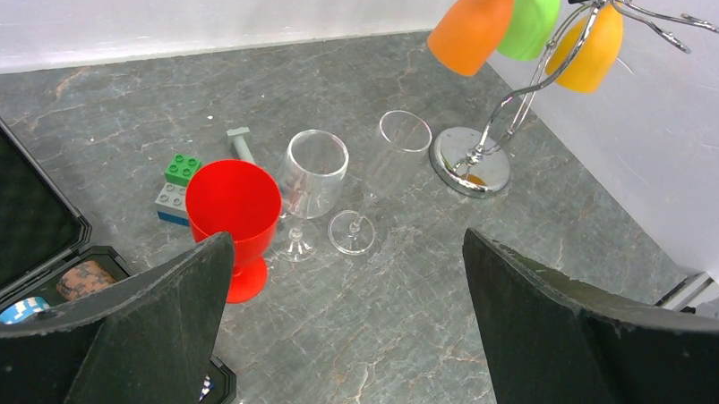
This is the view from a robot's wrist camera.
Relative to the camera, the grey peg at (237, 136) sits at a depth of 54.8 centimetres.
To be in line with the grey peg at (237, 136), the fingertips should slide 16.4 centimetres to the left.
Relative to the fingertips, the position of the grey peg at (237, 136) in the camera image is higher.
